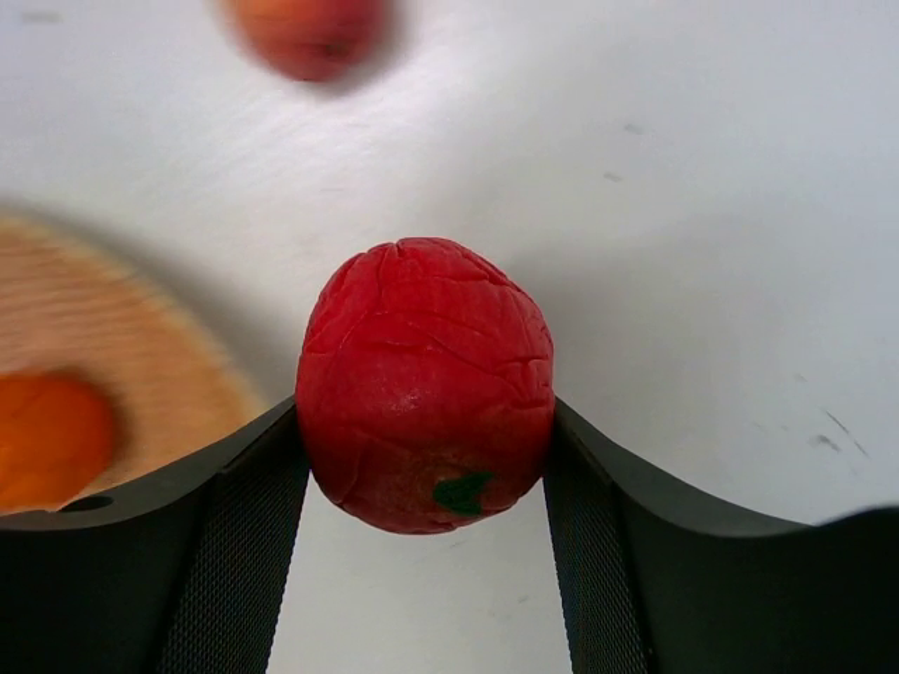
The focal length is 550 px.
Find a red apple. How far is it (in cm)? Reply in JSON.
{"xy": [424, 384], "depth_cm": 10.7}
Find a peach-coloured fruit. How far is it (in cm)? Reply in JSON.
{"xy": [306, 31], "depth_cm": 21.2}
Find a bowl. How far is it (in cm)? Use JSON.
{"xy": [114, 339], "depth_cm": 27.9}
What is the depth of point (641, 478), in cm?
8.9
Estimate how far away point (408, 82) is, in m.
0.250
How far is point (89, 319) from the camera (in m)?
0.276
